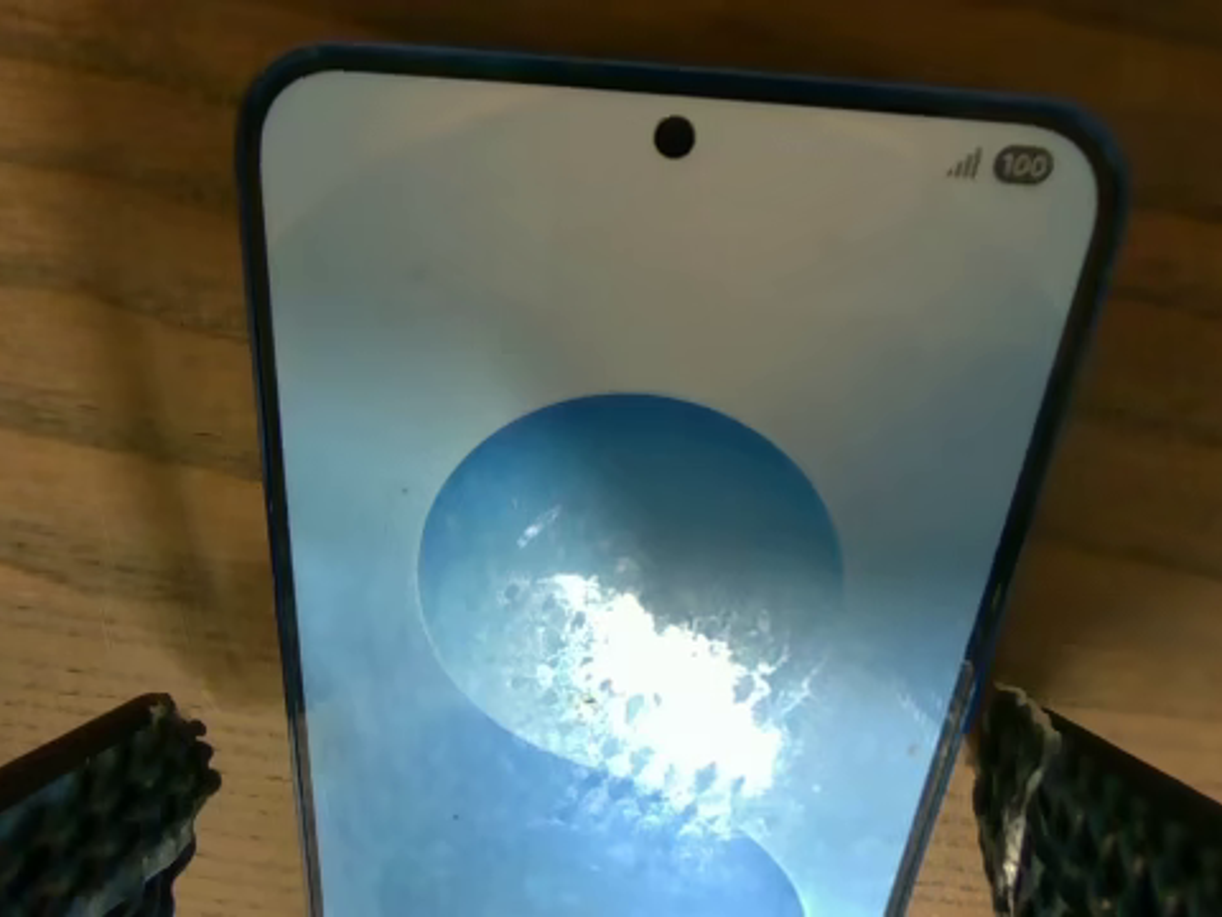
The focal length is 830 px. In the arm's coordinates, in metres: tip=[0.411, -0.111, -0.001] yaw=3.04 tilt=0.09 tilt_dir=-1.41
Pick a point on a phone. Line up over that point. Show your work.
Phone: at (663, 459)
Spot straight below the gripper: (586, 752)
Offset right in the picture ≈ 0.007 m
Offset up in the picture ≈ 0.038 m
Picture right, in the arm's axes = (cos(yaw), sin(yaw)) = (cos(3.04), sin(3.04)) = (-0.995, 0.101)
Picture up, in the arm's axes = (-sin(yaw), cos(yaw)) = (-0.101, -0.995)
Move = offset right × picture right + offset up × picture up = 0.007 × (-0.995, 0.101) + 0.038 × (-0.101, -0.995) = (-0.011, -0.037) m
Target = tip + move = (0.411, -0.111) + (-0.011, -0.037) = (0.400, -0.148) m
Length of the move = √((-0.011)² + (-0.037)²) = 0.039 m
Lined up before the move (within 0.02 m)? 0.039 ≥ 0.02, so no
